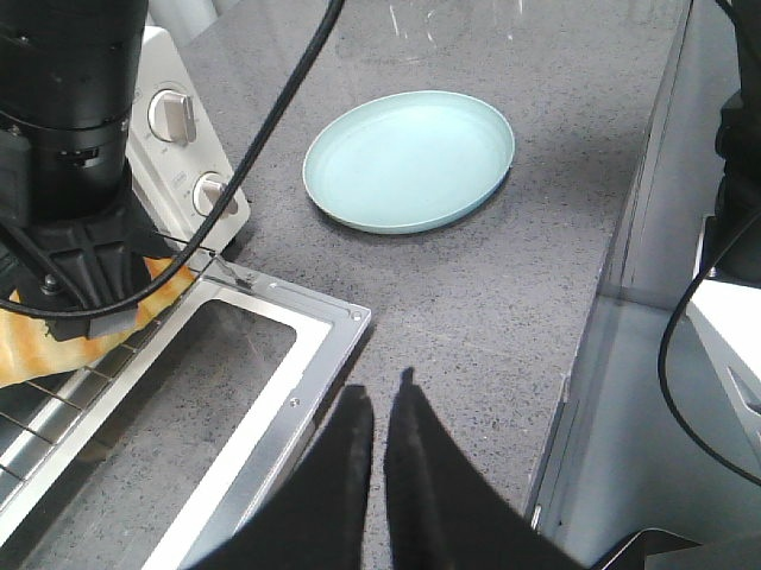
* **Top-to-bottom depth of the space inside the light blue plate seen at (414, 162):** 0.8in
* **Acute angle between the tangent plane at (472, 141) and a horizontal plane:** 14°
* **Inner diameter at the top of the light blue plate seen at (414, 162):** 7.3in
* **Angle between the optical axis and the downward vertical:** 41°
